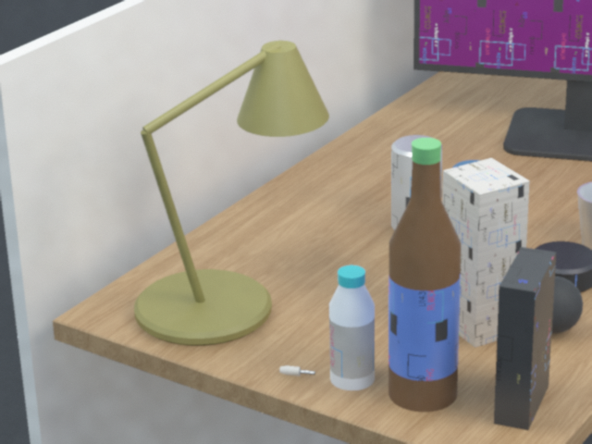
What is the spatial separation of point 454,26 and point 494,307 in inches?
25.31

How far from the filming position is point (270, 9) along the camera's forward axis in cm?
221.2

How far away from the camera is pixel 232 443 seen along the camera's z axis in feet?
7.872

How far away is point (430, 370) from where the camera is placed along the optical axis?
1.685 metres

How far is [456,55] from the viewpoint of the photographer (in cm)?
234.7

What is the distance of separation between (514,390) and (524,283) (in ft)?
0.403

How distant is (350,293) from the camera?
170.7 centimetres

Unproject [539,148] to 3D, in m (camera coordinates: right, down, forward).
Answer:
(0.357, -0.108, 2.305)

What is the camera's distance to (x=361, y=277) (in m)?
1.703

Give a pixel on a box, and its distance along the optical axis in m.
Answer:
[485, 238], 1.766 m

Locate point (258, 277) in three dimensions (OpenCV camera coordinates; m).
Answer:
(-0.047, 0.070, 1.993)

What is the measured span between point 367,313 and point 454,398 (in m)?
0.134

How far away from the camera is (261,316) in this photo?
187.2 centimetres

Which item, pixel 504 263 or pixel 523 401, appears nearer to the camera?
pixel 523 401

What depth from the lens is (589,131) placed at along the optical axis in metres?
2.356

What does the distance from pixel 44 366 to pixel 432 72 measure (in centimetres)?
99.1

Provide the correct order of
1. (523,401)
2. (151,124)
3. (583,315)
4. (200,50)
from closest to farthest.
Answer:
(523,401)
(151,124)
(583,315)
(200,50)

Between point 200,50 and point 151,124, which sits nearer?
point 151,124
